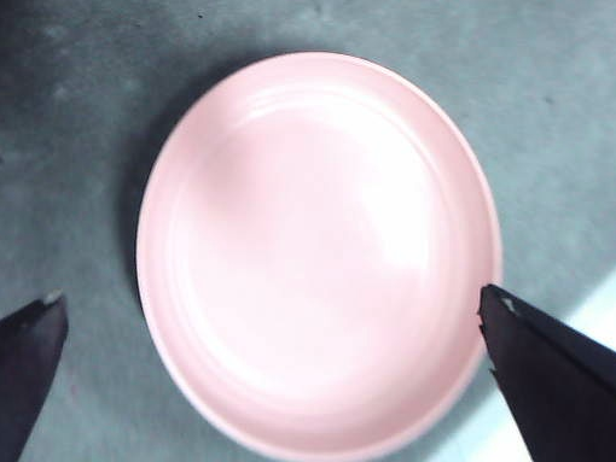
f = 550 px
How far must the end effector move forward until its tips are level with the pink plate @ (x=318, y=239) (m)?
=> 0.161 meters in the pointing direction.
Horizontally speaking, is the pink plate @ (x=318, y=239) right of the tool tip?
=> yes
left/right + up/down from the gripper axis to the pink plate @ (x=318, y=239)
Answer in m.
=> Move the gripper 0.023 meters right and 0.067 meters down.
